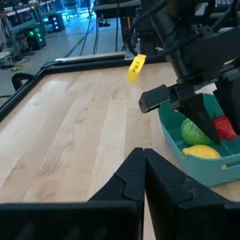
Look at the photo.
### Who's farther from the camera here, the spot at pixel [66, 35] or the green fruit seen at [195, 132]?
spot at pixel [66, 35]

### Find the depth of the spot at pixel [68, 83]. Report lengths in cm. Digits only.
66.4

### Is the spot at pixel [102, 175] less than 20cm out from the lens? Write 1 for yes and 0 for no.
0

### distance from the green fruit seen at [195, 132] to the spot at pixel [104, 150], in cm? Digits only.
15.4

